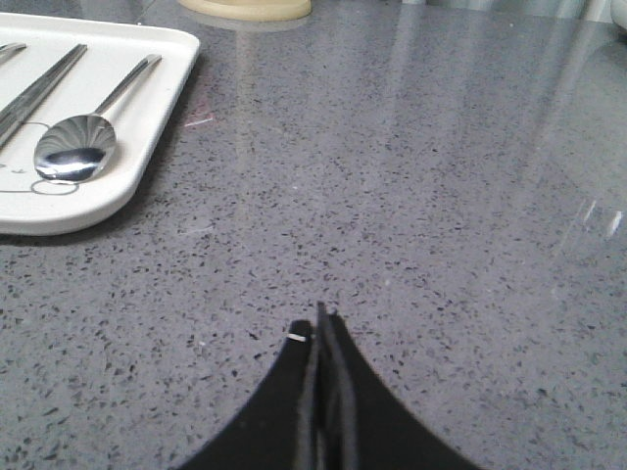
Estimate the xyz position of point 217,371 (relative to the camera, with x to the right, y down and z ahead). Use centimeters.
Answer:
(-3.0, 4.8, 15.7)

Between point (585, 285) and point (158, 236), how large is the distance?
18.6cm

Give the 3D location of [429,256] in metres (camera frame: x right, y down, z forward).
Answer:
(0.053, 0.015, 0.217)

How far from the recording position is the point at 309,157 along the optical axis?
27.9cm

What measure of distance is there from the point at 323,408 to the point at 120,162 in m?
0.198

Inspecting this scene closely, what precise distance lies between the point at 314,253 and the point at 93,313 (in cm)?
9.0

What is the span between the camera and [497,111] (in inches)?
14.30

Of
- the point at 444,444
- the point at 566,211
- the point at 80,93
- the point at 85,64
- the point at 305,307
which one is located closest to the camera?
the point at 444,444

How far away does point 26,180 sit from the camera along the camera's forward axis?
0.757 ft

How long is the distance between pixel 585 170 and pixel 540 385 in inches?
7.20

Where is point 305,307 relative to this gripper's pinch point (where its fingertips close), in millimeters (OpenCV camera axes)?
(-5, 0, 67)

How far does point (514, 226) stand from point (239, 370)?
0.158 meters

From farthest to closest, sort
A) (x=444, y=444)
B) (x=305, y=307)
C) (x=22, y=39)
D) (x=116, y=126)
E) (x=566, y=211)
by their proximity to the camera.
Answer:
(x=22, y=39) > (x=116, y=126) > (x=566, y=211) > (x=305, y=307) > (x=444, y=444)

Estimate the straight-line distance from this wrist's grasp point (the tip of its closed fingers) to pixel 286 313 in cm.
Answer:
6.5

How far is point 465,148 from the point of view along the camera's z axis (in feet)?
1.013

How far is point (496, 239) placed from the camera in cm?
23.2

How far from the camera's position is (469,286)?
0.203 metres

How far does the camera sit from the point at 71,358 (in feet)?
0.512

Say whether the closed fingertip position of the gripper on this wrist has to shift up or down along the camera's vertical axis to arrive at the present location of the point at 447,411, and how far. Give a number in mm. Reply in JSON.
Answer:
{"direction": "down", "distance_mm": 28}

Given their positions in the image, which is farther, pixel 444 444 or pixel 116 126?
pixel 116 126

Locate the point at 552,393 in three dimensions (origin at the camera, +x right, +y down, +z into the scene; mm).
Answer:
(81, 57, 163)

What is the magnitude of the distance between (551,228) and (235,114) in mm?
198

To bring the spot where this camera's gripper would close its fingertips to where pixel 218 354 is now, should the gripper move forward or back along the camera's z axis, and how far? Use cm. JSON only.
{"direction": "forward", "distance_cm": 4.6}

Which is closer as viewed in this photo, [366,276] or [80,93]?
[366,276]

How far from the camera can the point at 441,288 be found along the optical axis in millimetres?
200

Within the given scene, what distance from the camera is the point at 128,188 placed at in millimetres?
212

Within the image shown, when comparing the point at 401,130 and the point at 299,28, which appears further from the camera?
the point at 299,28
